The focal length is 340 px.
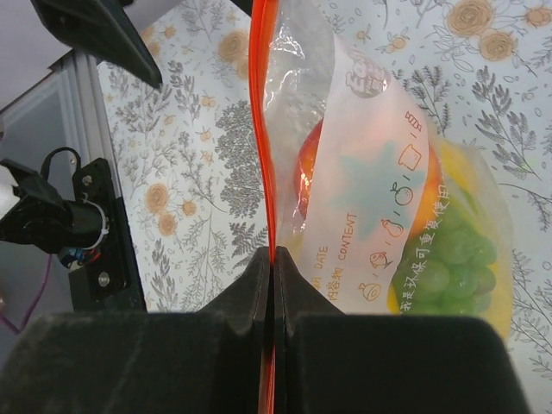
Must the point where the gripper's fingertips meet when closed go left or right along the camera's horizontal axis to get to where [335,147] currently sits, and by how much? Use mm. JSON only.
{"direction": "right", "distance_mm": 25}

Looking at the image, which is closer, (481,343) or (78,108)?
(481,343)

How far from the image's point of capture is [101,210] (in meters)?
0.462

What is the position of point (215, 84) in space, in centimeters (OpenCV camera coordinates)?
(-7.9, -16.2, 43.6)

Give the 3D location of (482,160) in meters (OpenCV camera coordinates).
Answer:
(0.184, -0.044, 0.299)

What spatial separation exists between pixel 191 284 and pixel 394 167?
0.324m

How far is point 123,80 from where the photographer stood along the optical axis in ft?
1.661

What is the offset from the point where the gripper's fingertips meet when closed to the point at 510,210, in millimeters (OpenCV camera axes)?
(204, -19, 141)

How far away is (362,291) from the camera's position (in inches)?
6.03

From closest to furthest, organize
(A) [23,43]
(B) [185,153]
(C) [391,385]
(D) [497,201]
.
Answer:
(C) [391,385], (D) [497,201], (B) [185,153], (A) [23,43]

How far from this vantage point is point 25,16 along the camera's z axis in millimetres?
486

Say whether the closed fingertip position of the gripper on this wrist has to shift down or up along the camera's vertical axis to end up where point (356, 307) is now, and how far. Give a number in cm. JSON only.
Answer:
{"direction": "down", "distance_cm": 2.5}

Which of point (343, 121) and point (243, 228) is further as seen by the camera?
point (243, 228)

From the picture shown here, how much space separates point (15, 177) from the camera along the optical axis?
1.178 feet

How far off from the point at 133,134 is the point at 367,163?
16.81 inches

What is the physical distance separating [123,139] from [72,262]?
7.79 inches

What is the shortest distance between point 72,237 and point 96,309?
0.114 meters

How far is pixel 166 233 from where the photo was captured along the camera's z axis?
43.5 cm

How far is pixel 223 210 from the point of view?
15.93 inches

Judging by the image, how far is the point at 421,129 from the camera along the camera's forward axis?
0.150m

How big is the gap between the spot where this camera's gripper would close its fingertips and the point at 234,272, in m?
0.249

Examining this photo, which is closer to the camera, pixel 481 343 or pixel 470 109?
pixel 481 343

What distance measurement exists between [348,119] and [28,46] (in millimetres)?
618

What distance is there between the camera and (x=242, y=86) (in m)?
0.418

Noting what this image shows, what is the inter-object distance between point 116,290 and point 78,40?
34.0 cm

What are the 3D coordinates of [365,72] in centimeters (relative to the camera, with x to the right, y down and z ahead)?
(3.7, -5.8, 14.1)

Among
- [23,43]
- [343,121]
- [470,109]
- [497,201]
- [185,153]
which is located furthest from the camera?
[23,43]
